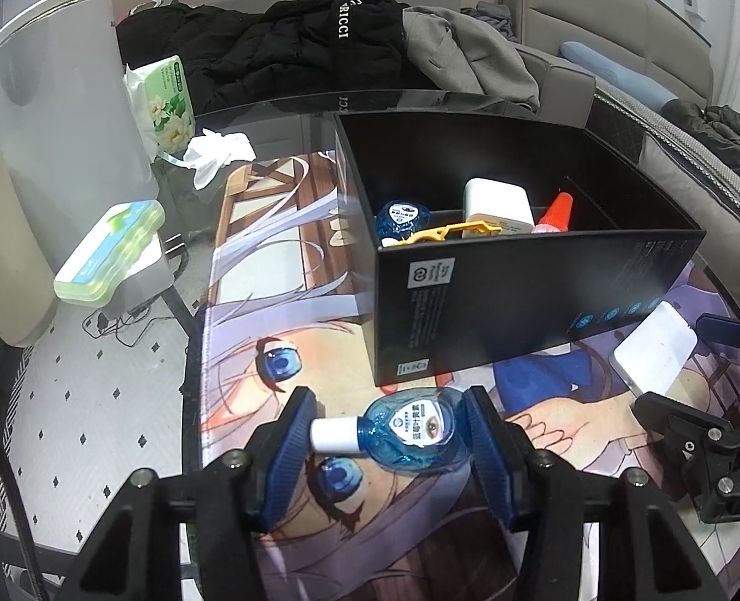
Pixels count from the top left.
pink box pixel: not found
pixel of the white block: (496,202)
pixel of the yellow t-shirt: no yellow t-shirt in this image
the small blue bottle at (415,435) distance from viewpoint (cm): 10.3
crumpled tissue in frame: yes
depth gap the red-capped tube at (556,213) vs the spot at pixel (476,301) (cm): 5.8
